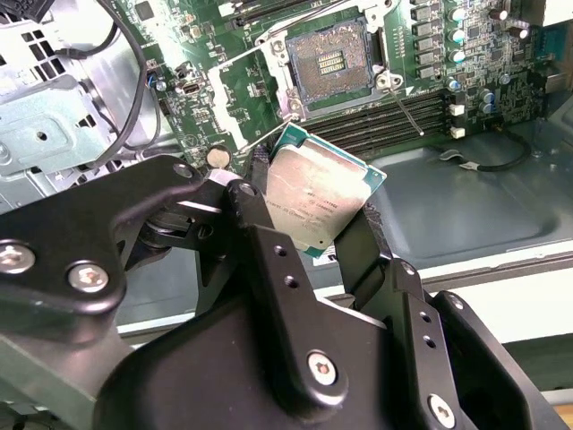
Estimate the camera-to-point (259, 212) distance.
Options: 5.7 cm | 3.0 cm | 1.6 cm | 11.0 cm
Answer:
11.0 cm
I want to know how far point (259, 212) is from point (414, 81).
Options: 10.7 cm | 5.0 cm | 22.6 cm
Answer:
22.6 cm
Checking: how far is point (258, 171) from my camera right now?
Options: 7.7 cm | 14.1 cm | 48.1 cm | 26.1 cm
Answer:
14.1 cm
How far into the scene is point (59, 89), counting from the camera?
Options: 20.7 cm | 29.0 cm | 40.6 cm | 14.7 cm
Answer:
20.7 cm
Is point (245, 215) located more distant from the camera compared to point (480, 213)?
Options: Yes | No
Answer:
No
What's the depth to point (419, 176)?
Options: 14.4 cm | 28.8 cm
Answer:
28.8 cm
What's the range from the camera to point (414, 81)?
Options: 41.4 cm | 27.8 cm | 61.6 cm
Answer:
27.8 cm
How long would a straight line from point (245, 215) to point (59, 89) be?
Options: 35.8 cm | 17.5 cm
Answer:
17.5 cm
